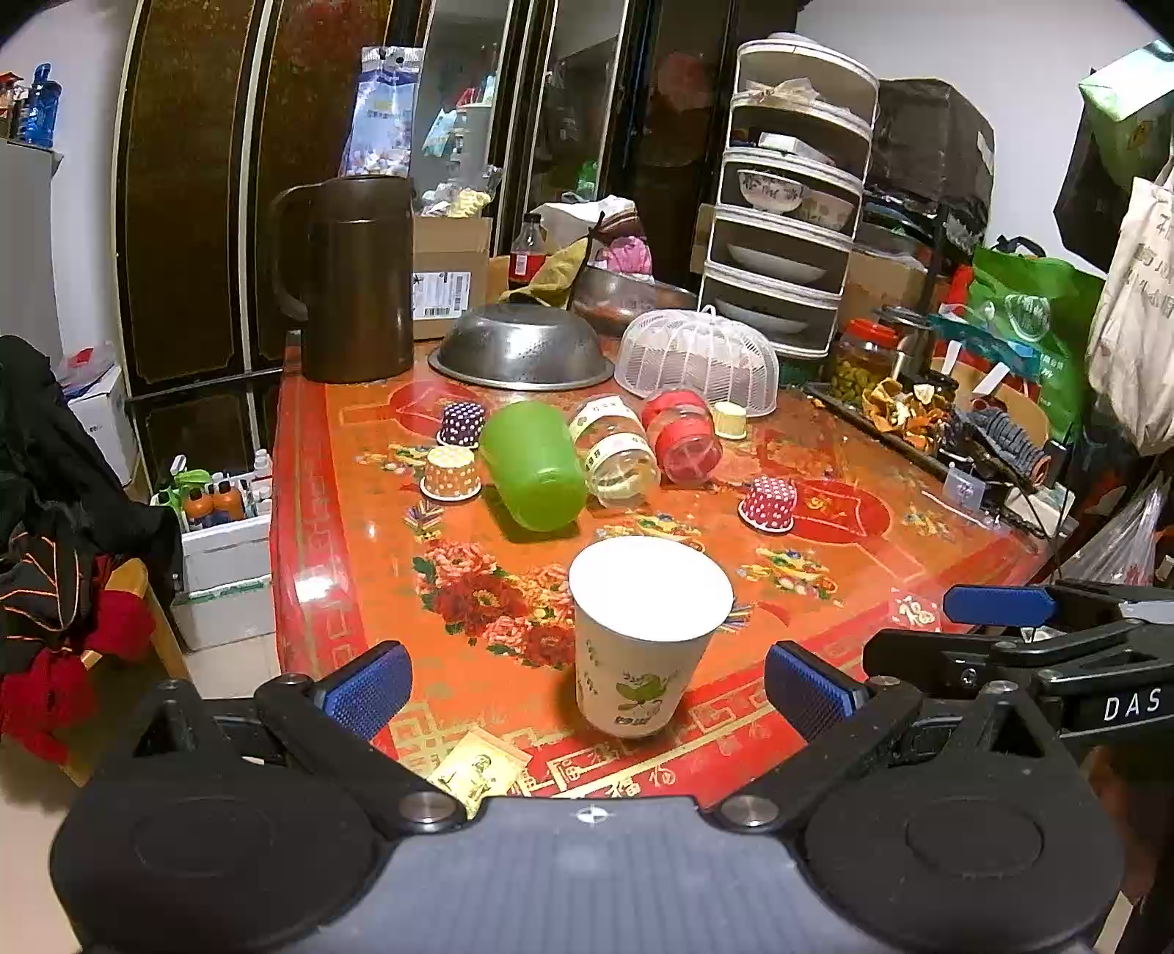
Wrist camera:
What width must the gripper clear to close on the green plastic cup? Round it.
approximately 6 cm
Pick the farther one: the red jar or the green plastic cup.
the red jar
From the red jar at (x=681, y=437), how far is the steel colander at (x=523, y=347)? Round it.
approximately 29 cm
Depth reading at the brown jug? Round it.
approximately 56 cm
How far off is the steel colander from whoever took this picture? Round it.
approximately 64 cm
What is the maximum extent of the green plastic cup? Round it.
approximately 10 cm
